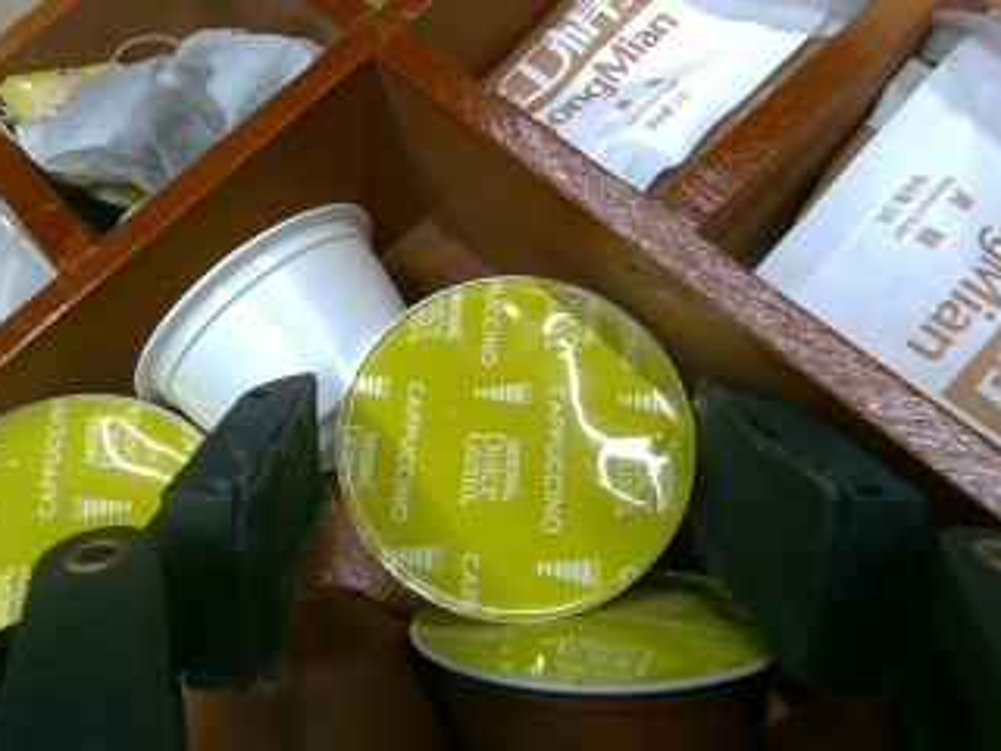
What's the minimum gripper opening that fits around the tilted capsule at pixel x=511, y=442? Use cm. No need to be exact. Digits only.
5
